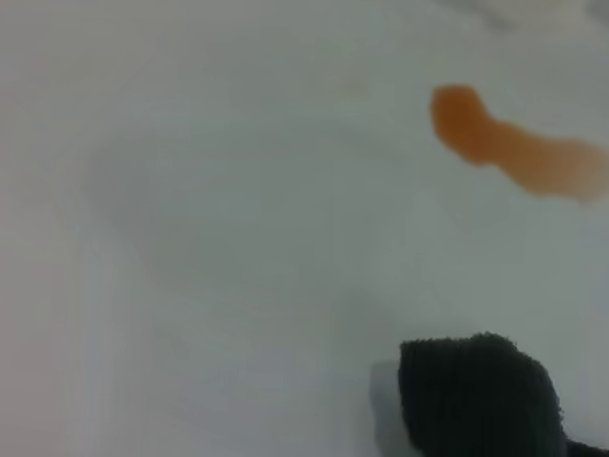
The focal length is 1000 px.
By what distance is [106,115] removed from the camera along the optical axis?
33.6cm

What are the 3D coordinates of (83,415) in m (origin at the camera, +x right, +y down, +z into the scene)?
(-0.059, 0.050, 0.274)

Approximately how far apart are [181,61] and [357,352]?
0.127 metres

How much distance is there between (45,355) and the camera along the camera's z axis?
0.282 metres

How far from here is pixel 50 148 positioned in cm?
32.4

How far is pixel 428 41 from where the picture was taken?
387mm

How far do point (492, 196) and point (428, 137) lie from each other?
32 mm

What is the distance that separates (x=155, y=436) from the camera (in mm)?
274

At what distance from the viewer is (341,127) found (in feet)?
1.156

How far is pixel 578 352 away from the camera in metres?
0.313

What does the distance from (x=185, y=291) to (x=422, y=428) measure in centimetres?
8.2

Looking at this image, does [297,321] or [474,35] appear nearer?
[297,321]

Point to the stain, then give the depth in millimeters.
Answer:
(516, 150), 360 millimeters

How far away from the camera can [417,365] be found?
27.6 centimetres

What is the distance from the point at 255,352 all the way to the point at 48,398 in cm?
5.8

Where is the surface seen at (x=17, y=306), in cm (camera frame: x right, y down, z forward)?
(-8.1, 2.2, 29.0)

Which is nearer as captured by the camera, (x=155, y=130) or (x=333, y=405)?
(x=333, y=405)
